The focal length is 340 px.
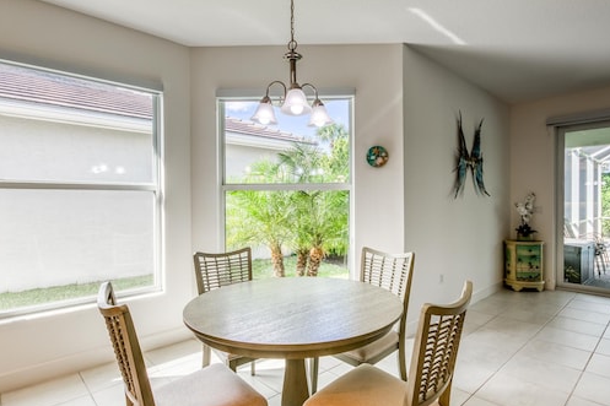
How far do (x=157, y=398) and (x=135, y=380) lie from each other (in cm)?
31

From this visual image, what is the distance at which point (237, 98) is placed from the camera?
3.20 metres

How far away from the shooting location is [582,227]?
15.0 ft

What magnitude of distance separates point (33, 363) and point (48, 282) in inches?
22.0

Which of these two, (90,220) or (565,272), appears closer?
(90,220)

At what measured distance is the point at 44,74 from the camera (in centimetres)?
259

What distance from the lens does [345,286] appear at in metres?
2.06

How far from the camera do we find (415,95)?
3306 mm

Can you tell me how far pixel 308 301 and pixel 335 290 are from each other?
25cm

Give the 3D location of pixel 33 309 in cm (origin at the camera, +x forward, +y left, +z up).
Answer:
(255, 199, -78)

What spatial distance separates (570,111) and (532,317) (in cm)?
286

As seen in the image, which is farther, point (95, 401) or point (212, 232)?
point (212, 232)

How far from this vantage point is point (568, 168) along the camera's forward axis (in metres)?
4.67

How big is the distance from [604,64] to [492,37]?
1618 mm

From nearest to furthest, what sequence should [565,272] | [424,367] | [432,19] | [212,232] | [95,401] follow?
1. [424,367]
2. [95,401]
3. [432,19]
4. [212,232]
5. [565,272]

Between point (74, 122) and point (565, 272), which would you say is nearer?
point (74, 122)

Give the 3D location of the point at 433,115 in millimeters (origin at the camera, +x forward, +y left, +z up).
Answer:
(3546, -1351, 912)

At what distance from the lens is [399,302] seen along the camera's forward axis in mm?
1724

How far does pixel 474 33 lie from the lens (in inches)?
114

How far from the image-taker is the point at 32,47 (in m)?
2.47

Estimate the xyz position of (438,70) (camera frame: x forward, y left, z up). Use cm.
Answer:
(362, -143, 142)

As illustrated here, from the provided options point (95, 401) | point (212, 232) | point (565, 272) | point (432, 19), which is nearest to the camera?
point (95, 401)

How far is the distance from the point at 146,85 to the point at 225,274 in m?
1.78
